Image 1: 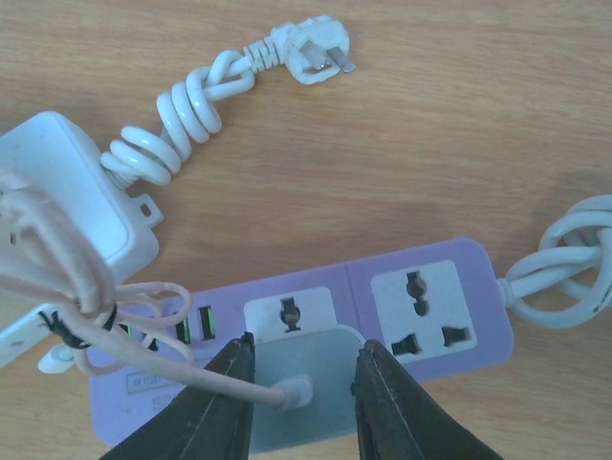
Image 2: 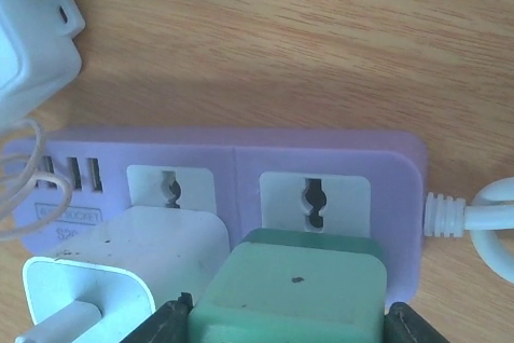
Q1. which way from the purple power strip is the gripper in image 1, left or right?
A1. Right

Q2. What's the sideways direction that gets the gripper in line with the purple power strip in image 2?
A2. Right

